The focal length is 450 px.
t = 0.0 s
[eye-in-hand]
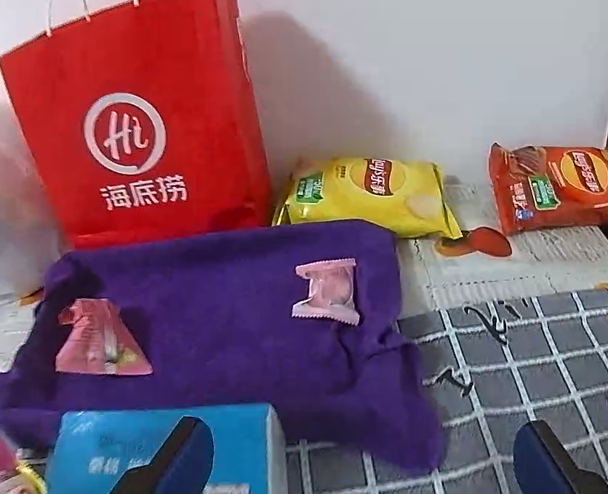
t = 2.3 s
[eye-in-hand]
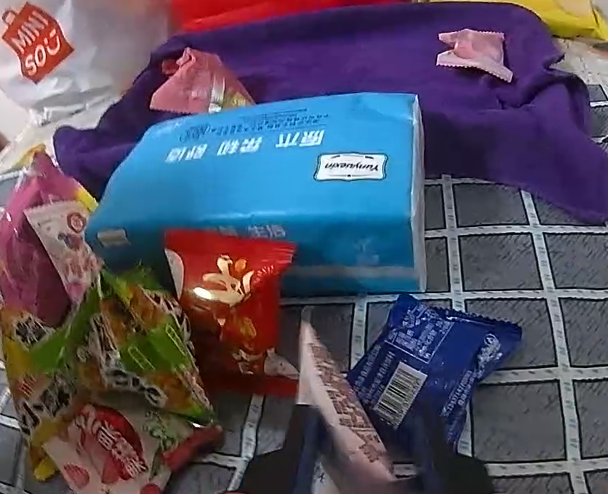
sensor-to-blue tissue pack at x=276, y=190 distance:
17.6 cm.
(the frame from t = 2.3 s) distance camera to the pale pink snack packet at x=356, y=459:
9.1 cm.
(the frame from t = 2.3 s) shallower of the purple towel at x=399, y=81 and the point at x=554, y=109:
The point at x=554, y=109.
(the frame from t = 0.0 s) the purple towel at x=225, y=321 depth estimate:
39.1 cm.
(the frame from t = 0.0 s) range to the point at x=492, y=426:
27.2 cm.
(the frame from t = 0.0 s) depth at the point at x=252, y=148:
43.8 cm.
